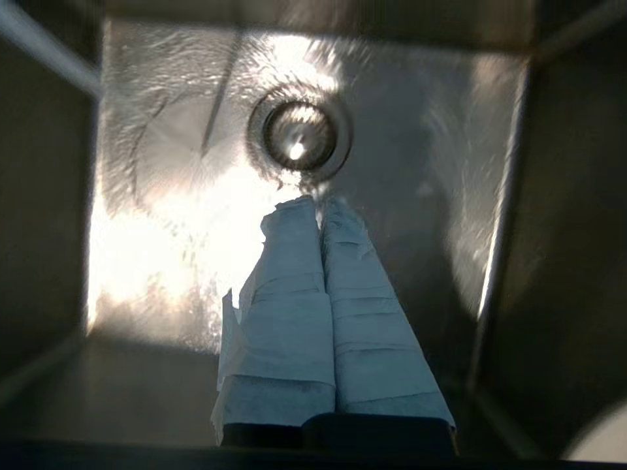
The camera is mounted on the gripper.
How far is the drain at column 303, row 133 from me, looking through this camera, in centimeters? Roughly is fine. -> The drain at column 303, row 133 sits about 48 cm away.
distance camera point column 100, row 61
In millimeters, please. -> Around 462 mm.
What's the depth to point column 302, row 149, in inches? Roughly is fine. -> Depth: 19 in.
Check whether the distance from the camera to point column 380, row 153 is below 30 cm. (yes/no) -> no
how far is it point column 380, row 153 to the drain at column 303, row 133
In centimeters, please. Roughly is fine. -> 9 cm or so.
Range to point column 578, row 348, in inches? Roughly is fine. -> Looks like 14 in.
